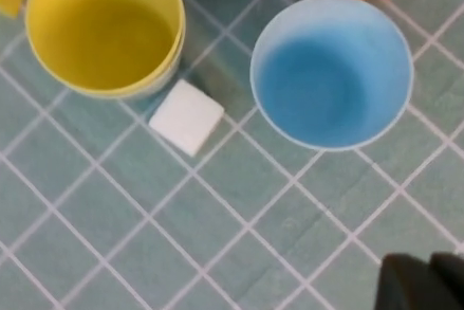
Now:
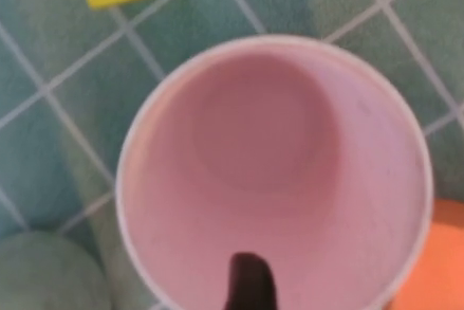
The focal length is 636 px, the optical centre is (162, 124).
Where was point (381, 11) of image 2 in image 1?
out of view
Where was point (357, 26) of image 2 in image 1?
out of view
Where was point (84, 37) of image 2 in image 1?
out of view
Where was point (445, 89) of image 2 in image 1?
out of view
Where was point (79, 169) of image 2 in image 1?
out of view
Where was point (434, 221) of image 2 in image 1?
out of view
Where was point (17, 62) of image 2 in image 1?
out of view
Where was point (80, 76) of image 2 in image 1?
out of view
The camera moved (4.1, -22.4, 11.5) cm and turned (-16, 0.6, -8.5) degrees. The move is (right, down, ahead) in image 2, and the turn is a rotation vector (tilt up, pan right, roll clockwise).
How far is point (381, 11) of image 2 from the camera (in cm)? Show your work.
Same point in image 1: out of view, so can't triangulate
Estimated depth ≈ 23.2 cm
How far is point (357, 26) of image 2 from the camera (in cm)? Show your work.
Same point in image 1: out of view, so can't triangulate
Estimated depth ≈ 23.4 cm
